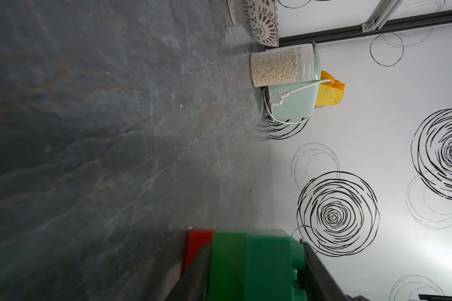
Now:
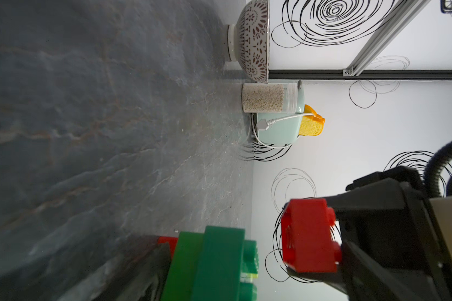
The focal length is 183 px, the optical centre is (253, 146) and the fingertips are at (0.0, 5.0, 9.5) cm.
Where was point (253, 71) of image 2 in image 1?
[260, 32]
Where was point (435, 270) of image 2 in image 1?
out of view
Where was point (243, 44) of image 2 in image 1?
out of view
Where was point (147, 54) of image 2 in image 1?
out of view
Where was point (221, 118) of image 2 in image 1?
[229, 93]
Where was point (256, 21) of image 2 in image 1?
out of view
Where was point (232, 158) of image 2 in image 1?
[247, 138]
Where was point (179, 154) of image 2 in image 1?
[180, 136]
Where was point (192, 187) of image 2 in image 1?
[203, 174]
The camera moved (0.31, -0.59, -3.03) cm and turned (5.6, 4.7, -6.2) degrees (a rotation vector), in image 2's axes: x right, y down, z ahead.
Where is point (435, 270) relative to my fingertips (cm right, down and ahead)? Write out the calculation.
Same point in image 1: out of view, so can't triangulate
Depth by eye: about 11.2 cm
Right of the camera: about 11.2 cm
Down from the camera: about 7.1 cm
Offset = (right, down, depth) - fingertips = (11.2, 7.1, 11.2) - (0.0, 5.0, 9.5) = (11.2, 2.1, 1.7) cm
Is that point where the fingertips would close? no
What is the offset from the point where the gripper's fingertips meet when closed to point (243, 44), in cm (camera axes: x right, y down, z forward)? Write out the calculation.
Same point in image 1: out of view, so can't triangulate
Depth by eye: about 25.3 cm
Right of the camera: about -1.4 cm
Down from the camera: about -13.3 cm
Offset = (right, down, depth) - fingertips = (-1.4, -13.3, 25.3) - (0.0, 5.0, 9.5) = (-1.4, -18.3, 15.8) cm
Is that point where the fingertips would close? no
